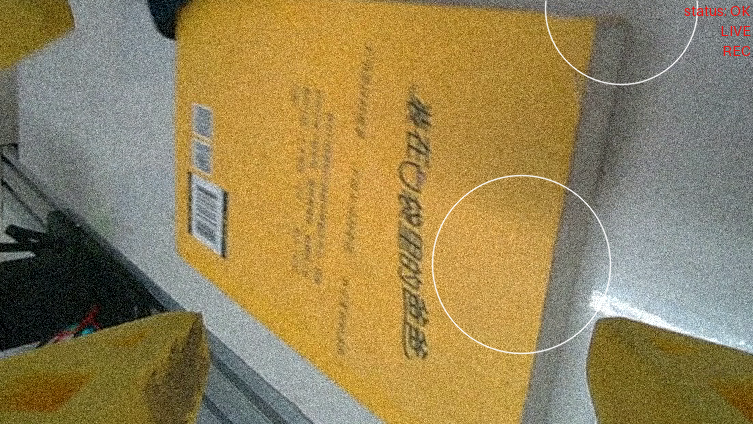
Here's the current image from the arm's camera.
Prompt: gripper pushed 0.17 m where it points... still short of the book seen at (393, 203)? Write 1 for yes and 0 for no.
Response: 0

